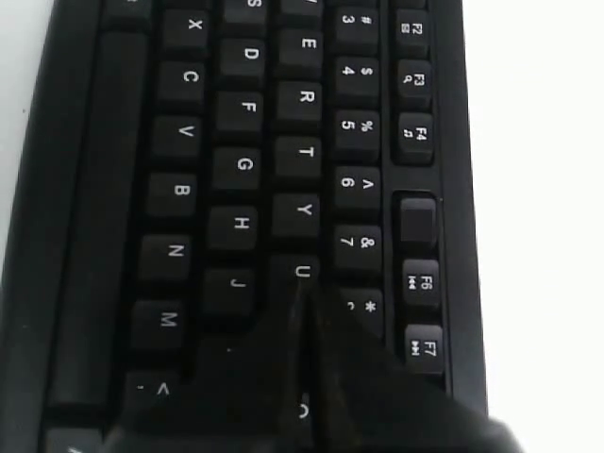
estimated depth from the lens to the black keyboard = 14.4 cm
